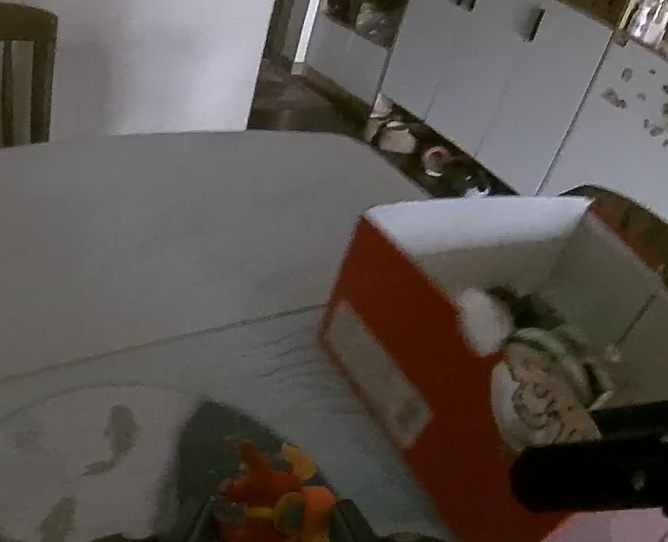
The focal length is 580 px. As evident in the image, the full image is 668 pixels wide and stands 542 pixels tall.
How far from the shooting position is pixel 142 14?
3.647ft

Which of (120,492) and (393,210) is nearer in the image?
(120,492)

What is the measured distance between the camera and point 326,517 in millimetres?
138

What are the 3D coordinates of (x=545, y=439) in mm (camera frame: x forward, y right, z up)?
(144, 58, -43)

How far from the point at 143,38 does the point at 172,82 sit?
142mm

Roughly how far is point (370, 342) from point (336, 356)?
0.042m

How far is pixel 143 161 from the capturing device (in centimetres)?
52.9

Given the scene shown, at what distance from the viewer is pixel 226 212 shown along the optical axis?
495 mm

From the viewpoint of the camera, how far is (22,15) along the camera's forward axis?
0.850m

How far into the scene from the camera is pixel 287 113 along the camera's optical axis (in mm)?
2658

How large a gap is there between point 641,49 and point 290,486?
2.051 m

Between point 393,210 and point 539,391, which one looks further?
point 393,210

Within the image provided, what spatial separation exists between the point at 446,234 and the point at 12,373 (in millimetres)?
301

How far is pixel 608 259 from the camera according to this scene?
488 mm

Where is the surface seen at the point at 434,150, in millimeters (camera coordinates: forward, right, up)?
(2501, 448, 543)

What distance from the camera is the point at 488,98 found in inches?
87.51

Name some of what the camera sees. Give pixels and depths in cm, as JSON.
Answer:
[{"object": "plush", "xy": [538, 395], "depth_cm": 15.8}, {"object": "patterned mat", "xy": [73, 468], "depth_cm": 26.8}, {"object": "red box", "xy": [404, 391], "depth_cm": 33.3}]

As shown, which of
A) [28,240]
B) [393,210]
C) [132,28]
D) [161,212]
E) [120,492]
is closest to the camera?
[120,492]
